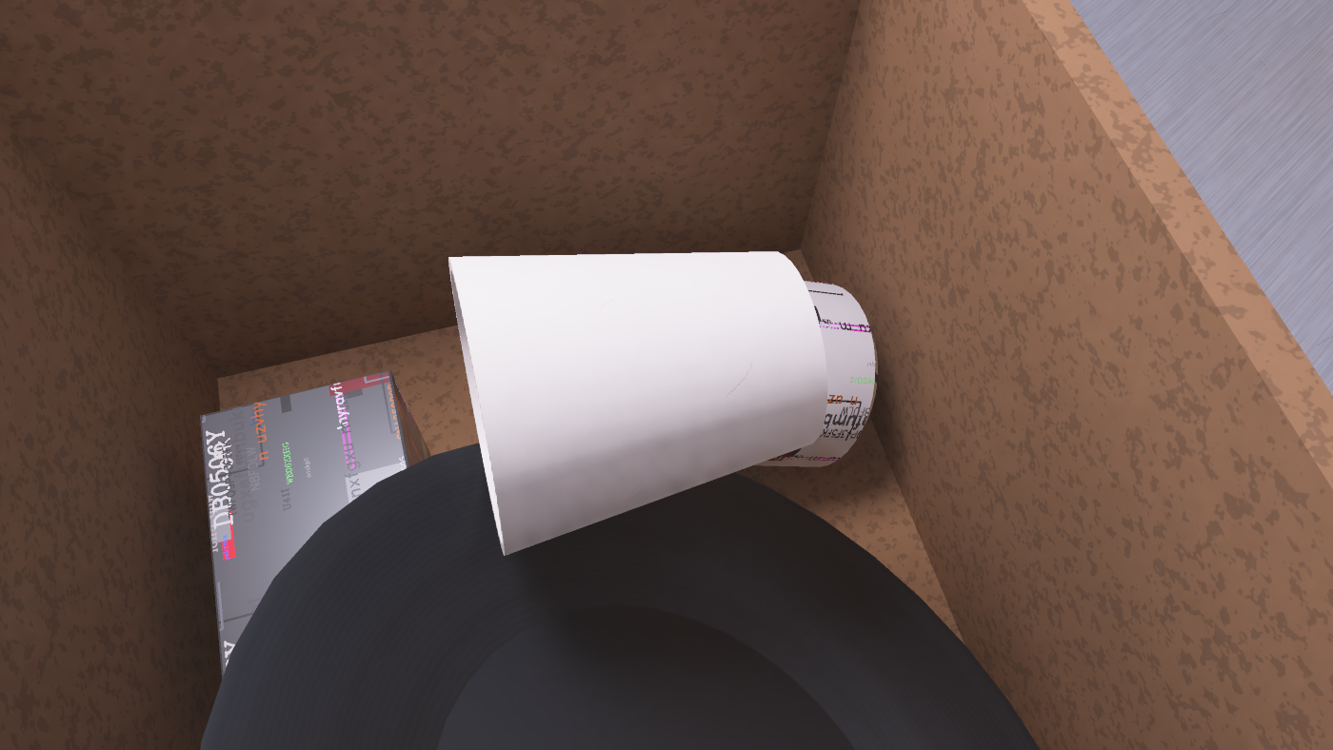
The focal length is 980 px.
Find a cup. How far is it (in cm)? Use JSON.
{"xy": [631, 377], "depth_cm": 21.4}
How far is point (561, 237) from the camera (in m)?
0.417
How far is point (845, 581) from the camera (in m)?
0.311
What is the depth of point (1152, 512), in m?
0.247
